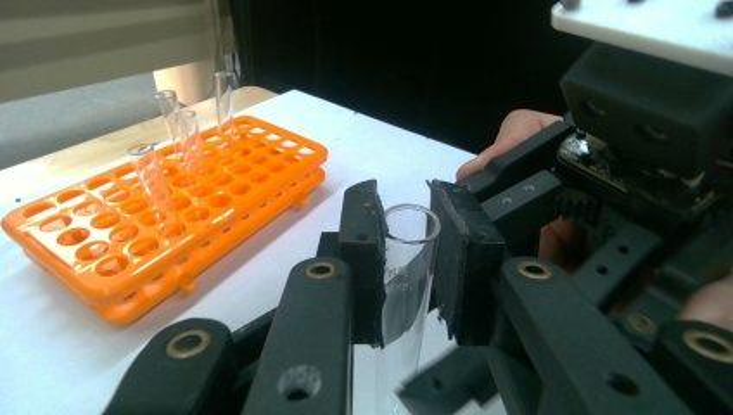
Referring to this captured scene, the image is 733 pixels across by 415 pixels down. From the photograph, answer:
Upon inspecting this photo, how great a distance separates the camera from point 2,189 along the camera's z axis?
0.391 meters

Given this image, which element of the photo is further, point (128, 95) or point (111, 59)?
point (128, 95)

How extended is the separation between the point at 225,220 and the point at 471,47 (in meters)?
0.927

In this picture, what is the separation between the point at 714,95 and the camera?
0.087m

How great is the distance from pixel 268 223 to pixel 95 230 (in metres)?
0.139

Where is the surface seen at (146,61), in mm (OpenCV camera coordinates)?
(-889, -590, 1505)

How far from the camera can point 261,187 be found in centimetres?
32.6

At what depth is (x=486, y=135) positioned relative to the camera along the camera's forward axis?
109.1 cm

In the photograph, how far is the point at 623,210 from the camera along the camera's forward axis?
4.84 inches

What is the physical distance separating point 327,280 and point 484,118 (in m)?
1.093

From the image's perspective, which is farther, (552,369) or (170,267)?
(170,267)

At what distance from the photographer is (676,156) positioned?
0.332ft

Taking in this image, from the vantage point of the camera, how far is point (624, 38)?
93 mm

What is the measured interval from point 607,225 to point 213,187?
0.945 feet

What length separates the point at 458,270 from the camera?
0.080 metres

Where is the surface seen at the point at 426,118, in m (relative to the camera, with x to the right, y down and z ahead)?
(0.191, -0.282, 1.192)

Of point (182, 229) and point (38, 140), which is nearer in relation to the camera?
point (182, 229)

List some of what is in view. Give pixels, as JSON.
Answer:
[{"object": "clear test tube", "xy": [407, 286]}]
